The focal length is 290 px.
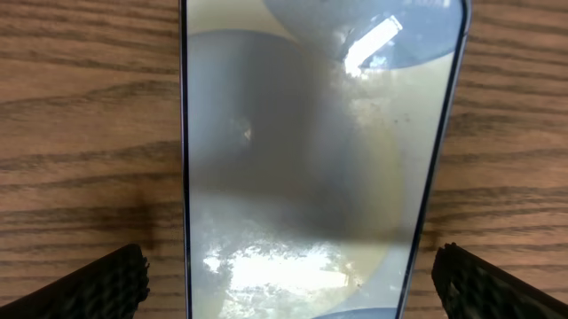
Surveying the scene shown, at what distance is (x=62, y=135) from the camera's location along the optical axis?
0.300 feet

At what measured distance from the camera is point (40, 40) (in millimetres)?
84

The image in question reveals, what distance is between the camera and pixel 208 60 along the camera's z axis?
0.09 m

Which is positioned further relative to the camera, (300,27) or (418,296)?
(418,296)

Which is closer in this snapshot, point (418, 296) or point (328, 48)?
point (328, 48)

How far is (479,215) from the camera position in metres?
0.10

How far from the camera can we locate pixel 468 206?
0.10 metres

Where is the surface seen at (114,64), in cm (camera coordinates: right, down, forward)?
(-5.1, -2.9, 8.5)

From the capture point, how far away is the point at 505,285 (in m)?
0.07

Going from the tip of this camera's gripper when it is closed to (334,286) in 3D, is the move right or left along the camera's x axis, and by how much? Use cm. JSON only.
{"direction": "right", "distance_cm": 1.9}

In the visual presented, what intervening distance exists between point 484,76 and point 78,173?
132 mm

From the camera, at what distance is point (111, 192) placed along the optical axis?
0.10m

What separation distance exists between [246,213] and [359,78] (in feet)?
0.19

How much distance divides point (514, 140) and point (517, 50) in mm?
28

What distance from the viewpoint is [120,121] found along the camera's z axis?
3.55 inches

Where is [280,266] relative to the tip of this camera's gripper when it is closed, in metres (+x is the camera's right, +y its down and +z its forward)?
(-0.001, 0.005, 0.009)

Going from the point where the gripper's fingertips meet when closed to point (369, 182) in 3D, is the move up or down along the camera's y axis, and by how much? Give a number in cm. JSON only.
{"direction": "up", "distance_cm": 2.6}

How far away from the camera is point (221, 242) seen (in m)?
0.10

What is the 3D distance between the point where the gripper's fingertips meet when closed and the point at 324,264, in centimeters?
1.8

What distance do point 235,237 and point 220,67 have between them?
0.06 m

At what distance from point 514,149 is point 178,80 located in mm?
108

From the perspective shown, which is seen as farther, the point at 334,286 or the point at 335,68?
the point at 334,286

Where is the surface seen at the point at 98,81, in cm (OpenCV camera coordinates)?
(-5.6, -2.4, 8.7)

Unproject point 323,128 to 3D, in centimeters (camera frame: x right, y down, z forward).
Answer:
(1.2, -1.0, 9.0)

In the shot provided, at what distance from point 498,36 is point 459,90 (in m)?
0.02
